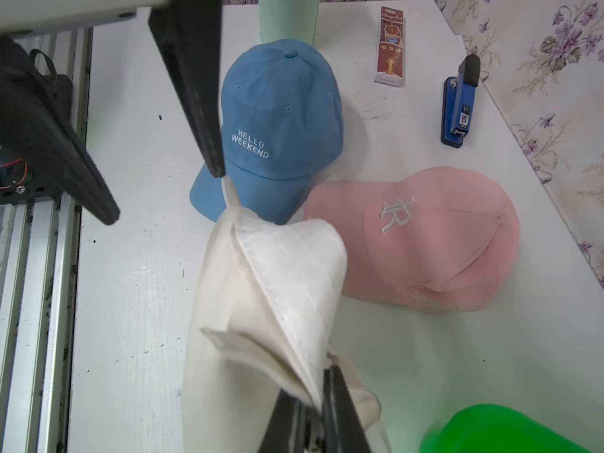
The red box and the blue cap at pixel (280, 99) differ in depth, and the closer of them is the blue cap.
The estimate for the length of the blue stapler is 150 millimetres.
Looking through the camera, the blue stapler is about 462 millimetres away.
